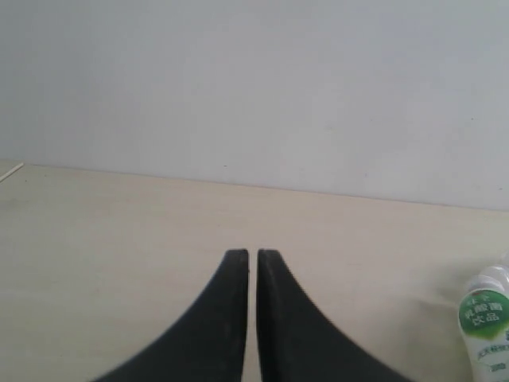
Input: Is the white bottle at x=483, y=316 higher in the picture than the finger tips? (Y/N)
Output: N.
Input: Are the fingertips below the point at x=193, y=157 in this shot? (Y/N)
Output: Y.
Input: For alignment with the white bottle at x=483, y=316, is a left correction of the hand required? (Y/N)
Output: N.
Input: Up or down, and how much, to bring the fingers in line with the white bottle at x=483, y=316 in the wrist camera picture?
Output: Down 182 millimetres.
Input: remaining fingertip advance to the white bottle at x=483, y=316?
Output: 197 millimetres.
